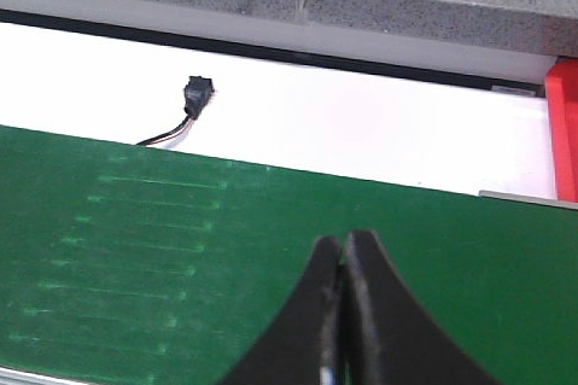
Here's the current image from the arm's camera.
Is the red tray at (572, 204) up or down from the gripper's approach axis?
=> Down.
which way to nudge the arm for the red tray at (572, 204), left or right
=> Right.
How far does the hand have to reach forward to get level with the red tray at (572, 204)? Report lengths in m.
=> 0.228 metres.
